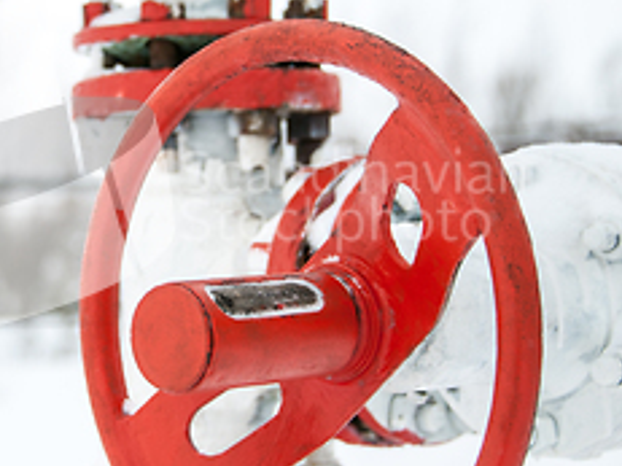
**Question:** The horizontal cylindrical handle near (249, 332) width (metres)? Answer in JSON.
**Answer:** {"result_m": 0.07}

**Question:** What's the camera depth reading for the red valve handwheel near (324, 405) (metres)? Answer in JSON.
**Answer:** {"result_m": 1.39}

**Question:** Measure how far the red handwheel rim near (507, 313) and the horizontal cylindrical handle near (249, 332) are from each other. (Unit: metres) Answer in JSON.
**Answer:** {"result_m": 0.16}

